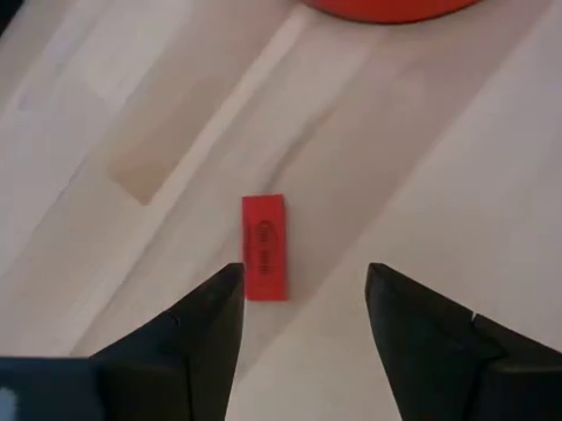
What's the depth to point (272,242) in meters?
0.175 m.

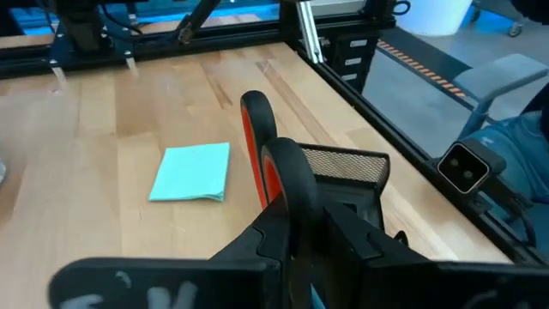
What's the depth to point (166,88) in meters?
0.429 m.

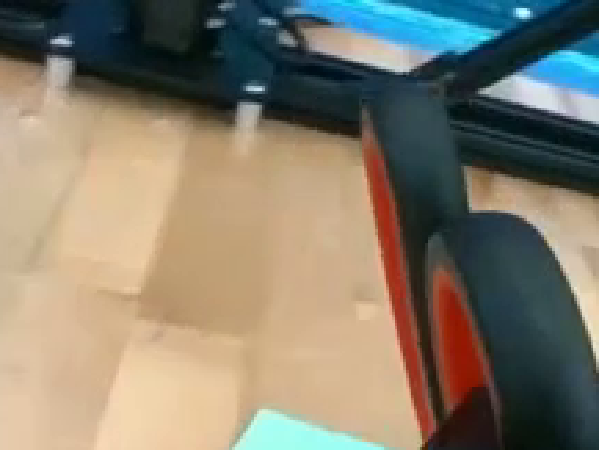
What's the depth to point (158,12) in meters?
0.525 m.

